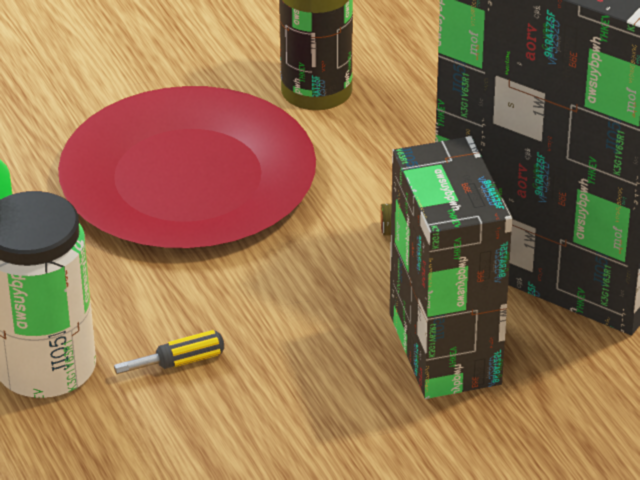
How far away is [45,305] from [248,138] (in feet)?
1.157

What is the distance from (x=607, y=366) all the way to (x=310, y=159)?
0.328 meters

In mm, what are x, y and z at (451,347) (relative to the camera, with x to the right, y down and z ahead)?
(97, 80, 1756)

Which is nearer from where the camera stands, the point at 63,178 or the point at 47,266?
the point at 47,266

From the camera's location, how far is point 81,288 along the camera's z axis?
5.706 ft

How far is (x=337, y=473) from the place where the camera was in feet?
5.667

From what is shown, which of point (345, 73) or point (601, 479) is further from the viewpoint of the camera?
point (345, 73)

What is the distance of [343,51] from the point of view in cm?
202.7

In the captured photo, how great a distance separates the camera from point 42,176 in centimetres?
198.9

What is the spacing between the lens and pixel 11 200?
173.4cm

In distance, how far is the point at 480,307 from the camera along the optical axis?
173.7cm

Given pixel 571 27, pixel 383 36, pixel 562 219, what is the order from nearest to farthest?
pixel 571 27, pixel 562 219, pixel 383 36

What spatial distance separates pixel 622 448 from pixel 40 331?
0.436m

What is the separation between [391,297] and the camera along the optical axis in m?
1.838

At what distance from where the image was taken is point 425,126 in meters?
2.038

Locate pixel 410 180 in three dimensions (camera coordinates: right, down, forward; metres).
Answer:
(0.066, -0.043, 1.720)

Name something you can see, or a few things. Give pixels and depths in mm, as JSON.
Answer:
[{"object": "box", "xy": [449, 266], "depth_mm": 1702}, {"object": "screwdriver", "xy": [179, 352], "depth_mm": 1800}]

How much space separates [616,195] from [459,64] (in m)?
0.153
